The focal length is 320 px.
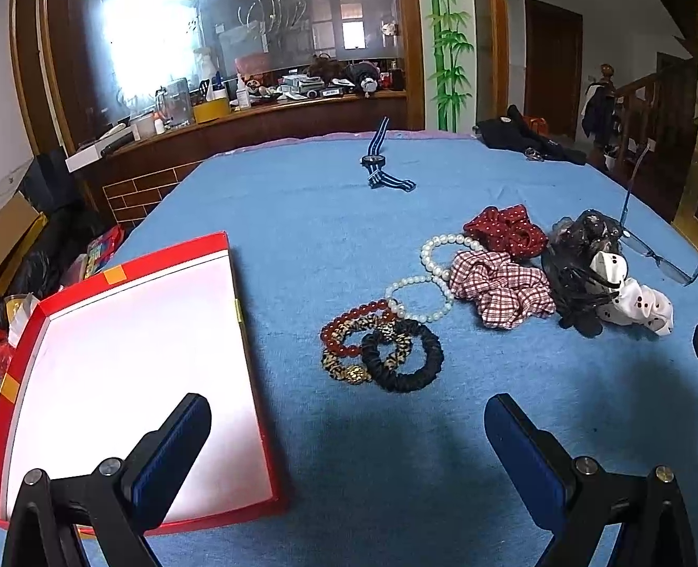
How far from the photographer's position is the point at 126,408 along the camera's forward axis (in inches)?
6.79

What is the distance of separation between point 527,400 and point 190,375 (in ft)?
0.738

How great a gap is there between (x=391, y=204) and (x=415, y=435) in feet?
0.955

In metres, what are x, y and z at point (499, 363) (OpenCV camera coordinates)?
(0.104, 0.054, 0.201)

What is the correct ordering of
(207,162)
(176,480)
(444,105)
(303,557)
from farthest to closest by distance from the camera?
1. (444,105)
2. (207,162)
3. (303,557)
4. (176,480)

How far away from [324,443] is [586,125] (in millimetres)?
3178

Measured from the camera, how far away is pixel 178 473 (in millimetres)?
72

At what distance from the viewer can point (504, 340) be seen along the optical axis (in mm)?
216

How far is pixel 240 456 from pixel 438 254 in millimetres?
246

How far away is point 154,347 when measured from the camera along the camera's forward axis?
0.706 ft

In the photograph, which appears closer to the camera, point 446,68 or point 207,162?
point 207,162

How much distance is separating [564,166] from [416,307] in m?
0.640

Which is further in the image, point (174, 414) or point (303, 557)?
point (303, 557)

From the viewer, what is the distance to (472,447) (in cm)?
15.6

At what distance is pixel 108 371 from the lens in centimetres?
19.6

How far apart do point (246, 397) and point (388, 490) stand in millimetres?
101

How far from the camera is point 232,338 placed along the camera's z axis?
0.221m

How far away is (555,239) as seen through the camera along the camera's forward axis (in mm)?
271

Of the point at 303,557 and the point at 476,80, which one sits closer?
the point at 303,557

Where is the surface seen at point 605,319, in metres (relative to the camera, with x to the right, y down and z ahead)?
(0.211, 0.026, 0.203)

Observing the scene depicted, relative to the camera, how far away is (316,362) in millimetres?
208

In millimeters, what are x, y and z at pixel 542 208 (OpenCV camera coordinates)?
(280, -114, 402)

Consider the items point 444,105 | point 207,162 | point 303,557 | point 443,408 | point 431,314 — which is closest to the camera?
point 303,557
